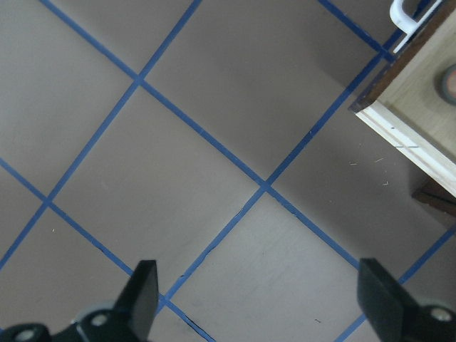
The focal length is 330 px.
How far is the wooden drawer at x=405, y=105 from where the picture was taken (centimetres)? 33.5cm
